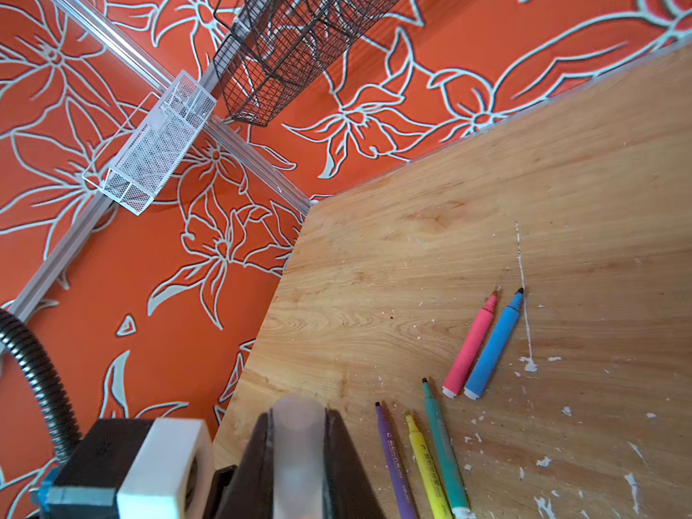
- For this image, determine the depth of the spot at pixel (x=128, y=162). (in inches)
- 19.4 in
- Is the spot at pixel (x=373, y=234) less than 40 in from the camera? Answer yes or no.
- yes
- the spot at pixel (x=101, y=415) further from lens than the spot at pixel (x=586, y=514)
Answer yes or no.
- yes
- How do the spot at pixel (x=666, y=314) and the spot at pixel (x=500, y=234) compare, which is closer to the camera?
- the spot at pixel (x=666, y=314)
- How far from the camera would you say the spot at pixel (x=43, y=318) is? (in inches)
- 19.7 in
